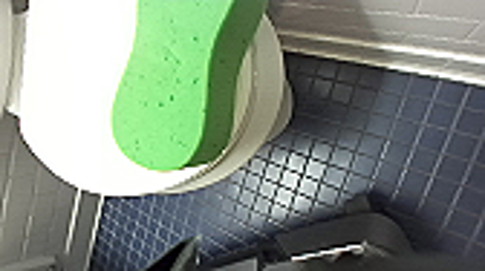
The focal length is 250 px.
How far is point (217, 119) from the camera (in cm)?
23.4
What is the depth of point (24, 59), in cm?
47.8
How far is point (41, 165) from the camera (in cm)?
83.7
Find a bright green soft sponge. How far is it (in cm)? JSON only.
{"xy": [174, 105], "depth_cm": 23.0}
